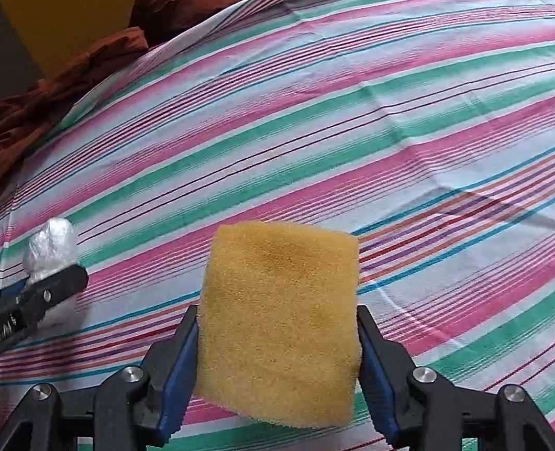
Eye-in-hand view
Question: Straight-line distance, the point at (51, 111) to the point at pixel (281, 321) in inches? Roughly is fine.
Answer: 14 inches.

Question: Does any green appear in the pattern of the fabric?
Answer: Yes, it does.

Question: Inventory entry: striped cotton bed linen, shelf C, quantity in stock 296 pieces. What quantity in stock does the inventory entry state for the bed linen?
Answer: 296 pieces

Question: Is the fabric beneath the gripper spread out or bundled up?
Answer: The fabric is spread out.

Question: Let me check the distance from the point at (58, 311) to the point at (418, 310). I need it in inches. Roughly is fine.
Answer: 9 inches.

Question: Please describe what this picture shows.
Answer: The picture shows a rounded, golden-brown object near the black jaws of a gripper, above a cloth with multicoloured stripes.

